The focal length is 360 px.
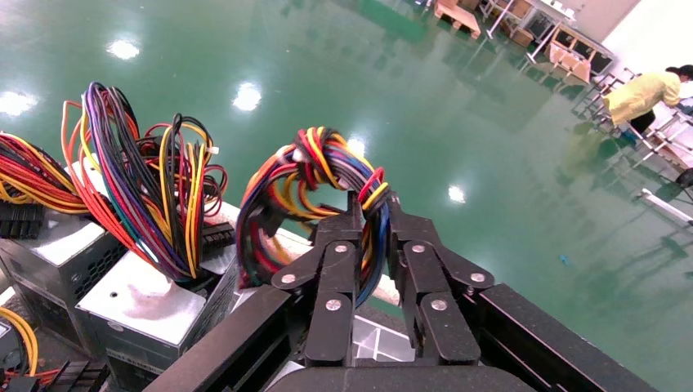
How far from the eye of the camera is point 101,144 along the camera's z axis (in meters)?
0.197

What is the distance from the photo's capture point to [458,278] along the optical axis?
0.324 ft

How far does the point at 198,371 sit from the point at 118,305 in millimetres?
188

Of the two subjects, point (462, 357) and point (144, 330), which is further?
point (144, 330)

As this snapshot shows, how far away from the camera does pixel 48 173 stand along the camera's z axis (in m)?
0.230

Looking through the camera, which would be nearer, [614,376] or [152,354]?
[614,376]

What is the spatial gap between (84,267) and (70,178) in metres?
0.060

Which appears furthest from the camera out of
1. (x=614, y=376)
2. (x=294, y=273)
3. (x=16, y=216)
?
(x=16, y=216)

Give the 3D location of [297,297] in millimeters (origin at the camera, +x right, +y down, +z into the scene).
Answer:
(-14, 27, 97)

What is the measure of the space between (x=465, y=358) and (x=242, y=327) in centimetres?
5.0

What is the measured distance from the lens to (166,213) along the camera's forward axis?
0.702 feet

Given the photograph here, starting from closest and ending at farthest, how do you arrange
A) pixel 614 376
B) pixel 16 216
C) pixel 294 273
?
pixel 614 376 → pixel 294 273 → pixel 16 216

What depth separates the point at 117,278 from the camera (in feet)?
0.754

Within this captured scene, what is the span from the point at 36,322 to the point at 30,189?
0.146 metres

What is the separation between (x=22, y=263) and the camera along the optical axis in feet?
0.762

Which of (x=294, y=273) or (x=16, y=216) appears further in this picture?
(x=16, y=216)

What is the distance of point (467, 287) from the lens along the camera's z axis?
0.097 metres

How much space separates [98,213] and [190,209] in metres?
0.056

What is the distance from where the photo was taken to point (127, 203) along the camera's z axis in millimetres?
200

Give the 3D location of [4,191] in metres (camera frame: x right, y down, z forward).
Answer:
(-0.202, -0.005, 0.208)

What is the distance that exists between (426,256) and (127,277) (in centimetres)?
21.2

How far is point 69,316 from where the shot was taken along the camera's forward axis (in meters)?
0.254

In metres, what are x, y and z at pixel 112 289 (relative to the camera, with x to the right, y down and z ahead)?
(-0.150, 0.057, 0.224)
